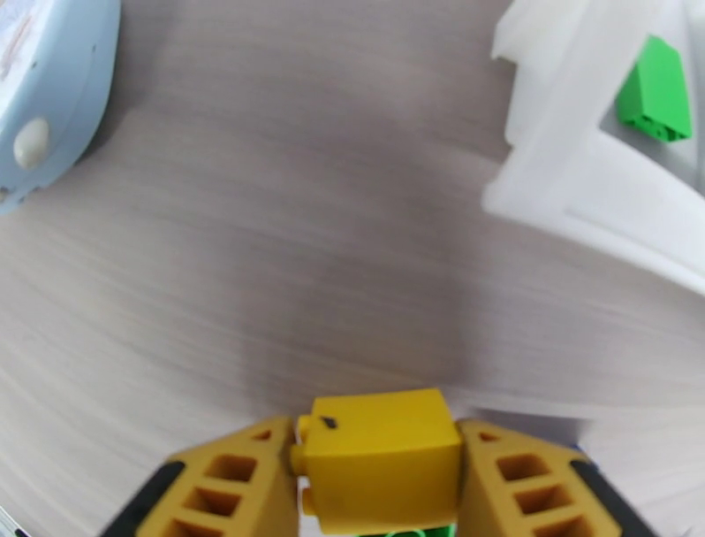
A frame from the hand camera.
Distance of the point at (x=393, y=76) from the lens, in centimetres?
9.7 cm
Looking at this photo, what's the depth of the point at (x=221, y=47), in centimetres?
9.5 cm
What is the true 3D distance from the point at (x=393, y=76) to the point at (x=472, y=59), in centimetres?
2.6 cm
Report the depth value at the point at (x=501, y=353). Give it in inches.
4.2 in
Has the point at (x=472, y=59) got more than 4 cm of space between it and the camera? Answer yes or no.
yes
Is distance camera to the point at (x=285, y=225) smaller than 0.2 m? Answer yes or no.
yes
